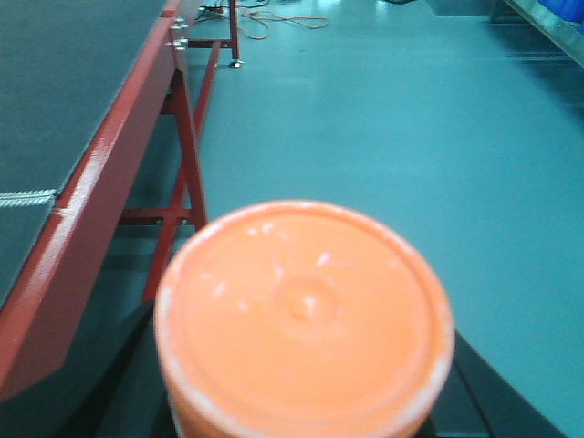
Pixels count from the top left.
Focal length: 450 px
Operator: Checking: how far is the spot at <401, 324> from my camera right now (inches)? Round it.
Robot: 3 inches
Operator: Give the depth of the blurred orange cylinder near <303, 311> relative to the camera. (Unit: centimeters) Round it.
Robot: 9 centimeters
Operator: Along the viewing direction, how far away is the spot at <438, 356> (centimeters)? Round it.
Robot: 8 centimeters
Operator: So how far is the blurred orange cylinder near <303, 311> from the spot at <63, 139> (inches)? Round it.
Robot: 24 inches
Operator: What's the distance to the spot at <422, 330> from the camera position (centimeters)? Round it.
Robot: 9 centimeters
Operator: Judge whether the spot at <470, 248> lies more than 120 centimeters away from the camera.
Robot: Yes
